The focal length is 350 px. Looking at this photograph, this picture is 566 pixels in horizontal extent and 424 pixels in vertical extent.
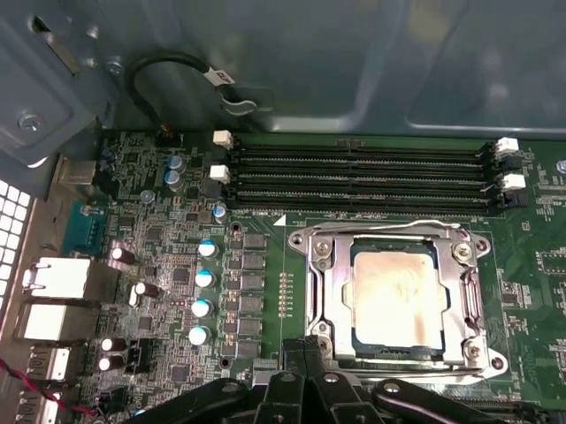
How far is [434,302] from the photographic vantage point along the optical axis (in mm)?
163

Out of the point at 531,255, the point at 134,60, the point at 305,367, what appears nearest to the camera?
the point at 305,367

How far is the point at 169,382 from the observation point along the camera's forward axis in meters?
0.161

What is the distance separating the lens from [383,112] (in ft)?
0.598

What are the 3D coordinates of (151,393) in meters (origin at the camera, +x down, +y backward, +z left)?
(0.082, -0.160, 0.059)

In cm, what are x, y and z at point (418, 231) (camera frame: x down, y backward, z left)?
(0.8, -17.7, -7.0)

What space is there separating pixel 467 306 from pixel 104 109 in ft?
0.625

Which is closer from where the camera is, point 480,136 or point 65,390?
point 65,390

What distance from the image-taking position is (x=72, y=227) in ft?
0.571

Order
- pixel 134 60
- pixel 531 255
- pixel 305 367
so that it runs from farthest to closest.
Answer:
pixel 531 255, pixel 134 60, pixel 305 367

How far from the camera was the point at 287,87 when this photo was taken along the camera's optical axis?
0.555ft

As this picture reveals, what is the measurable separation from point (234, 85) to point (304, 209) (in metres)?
0.071

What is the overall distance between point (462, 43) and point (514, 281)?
0.115 metres

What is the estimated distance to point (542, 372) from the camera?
0.160 m

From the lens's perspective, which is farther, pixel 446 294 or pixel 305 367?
pixel 446 294

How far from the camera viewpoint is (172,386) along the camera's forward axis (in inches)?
6.31

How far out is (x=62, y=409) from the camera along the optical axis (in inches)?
5.77

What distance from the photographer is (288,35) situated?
139 millimetres

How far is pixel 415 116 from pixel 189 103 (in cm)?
11.7

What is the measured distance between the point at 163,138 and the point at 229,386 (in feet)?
0.477

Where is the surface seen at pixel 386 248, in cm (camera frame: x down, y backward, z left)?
(1.6, -17.4, -5.2)

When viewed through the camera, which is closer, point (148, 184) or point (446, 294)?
point (446, 294)
